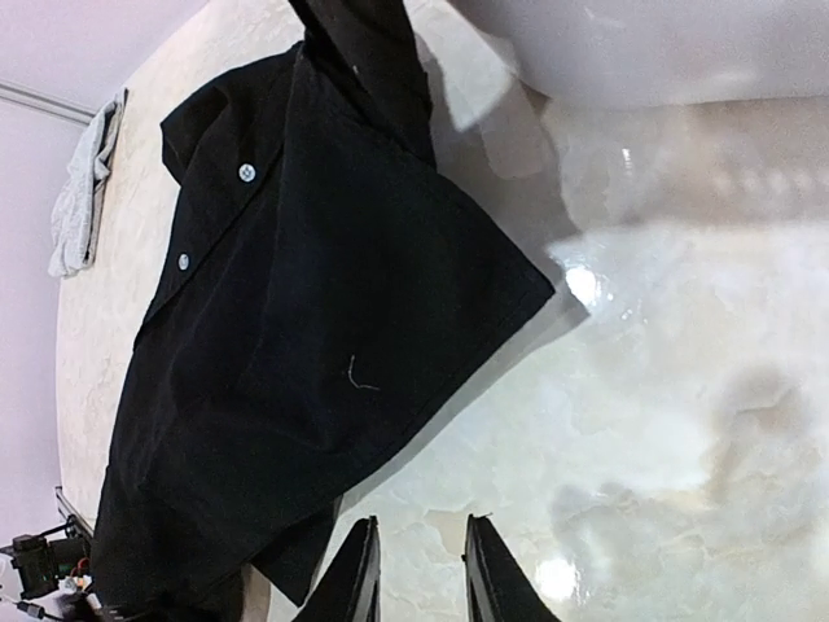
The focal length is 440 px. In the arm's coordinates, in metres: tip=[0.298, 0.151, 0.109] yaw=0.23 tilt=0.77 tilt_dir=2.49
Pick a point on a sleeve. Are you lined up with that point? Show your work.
Sleeve: pixel (364, 38)
Spot straight below the gripper: (422, 537)
Gap right in the image ≈ -0.025 m
Gap up in the image ≈ 0.153 m
Image right, in the arm's axes = (cos(yaw), sin(yaw)) = (cos(0.23), sin(0.23)) = (0.974, 0.228)
Image up, in the arm's axes = (-sin(yaw), cos(yaw)) = (-0.228, 0.974)
Move = gap right × image right + gap up × image up = -0.025 × (0.974, 0.228) + 0.153 × (-0.228, 0.974) = (-0.059, 0.143) m
Target = tip + move = (0.298, 0.151) + (-0.059, 0.143) = (0.239, 0.294) m
Distance to move = √((-0.059)² + 0.143²) = 0.155 m
Lined up (within 0.02 m)? 0.155 ≥ 0.02, so no
